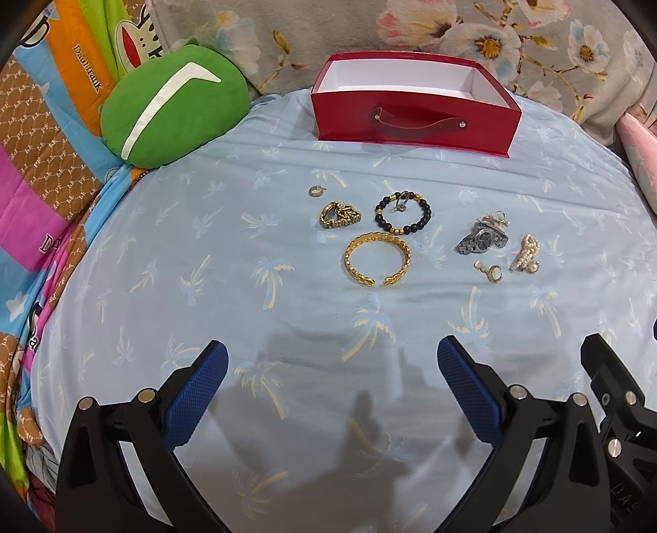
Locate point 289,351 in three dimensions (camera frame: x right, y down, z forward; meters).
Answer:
(-0.030, 0.066, 0.190)

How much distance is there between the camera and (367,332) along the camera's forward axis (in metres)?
0.19

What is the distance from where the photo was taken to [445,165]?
308 mm

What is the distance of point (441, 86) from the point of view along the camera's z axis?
0.43 meters

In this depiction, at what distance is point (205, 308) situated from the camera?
223 millimetres

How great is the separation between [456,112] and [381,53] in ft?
0.88

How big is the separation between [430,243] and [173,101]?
54.9cm

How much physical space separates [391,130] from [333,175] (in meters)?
0.11

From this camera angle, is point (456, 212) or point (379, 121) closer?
point (456, 212)

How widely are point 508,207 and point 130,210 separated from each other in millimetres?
591

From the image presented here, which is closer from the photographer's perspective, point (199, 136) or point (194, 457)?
point (194, 457)

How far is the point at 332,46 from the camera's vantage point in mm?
420

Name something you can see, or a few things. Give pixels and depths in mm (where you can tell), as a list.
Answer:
- light blue sheet (205, 253): 265 mm
- gold open bangle (377, 259)
- small ring (317, 191)
- empty red box (414, 119): 316 mm
- silver watch (483, 239): 219 mm
- colourful quilt (47, 161)

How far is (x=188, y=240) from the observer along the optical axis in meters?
0.28

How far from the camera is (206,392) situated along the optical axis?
0.08 meters

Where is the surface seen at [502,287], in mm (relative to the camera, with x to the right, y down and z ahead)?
(159, 19, 195)

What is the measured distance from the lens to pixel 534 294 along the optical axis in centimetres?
18.5

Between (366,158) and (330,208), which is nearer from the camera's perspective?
(330,208)
